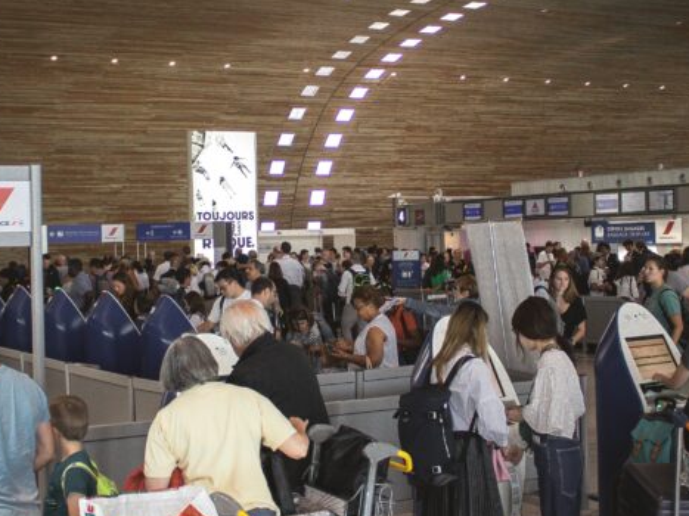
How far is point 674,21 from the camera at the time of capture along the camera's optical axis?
31479 mm

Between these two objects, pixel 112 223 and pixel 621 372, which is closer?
pixel 621 372

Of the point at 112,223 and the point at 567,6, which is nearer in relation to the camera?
the point at 567,6

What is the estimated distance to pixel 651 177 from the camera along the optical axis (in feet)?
85.0

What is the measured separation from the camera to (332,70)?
3326 cm

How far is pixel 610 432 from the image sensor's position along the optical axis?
22.5 ft

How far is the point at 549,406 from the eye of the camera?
219 inches

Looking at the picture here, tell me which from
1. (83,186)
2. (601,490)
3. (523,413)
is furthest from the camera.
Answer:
(83,186)

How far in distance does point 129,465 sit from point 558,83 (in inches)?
1280

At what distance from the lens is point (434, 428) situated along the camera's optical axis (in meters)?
5.05

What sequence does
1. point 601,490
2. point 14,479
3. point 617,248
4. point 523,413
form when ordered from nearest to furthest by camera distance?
1. point 14,479
2. point 523,413
3. point 601,490
4. point 617,248

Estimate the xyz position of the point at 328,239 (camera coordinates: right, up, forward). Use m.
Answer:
(-0.56, 0.65, 38.41)

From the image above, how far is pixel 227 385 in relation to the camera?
4.12 metres

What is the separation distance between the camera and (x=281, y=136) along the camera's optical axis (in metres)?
36.6

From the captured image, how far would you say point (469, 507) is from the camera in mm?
5208

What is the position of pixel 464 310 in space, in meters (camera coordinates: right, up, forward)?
(0.59, -0.26, 5.55)

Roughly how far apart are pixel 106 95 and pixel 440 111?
459 inches

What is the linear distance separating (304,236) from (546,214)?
31.4 ft

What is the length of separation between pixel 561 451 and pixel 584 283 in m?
15.2

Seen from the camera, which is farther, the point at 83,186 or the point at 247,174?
the point at 83,186

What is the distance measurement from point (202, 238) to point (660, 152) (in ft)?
85.1

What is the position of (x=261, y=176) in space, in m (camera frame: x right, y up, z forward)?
(-2.82, 2.80, 37.86)

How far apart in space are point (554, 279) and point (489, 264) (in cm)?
342
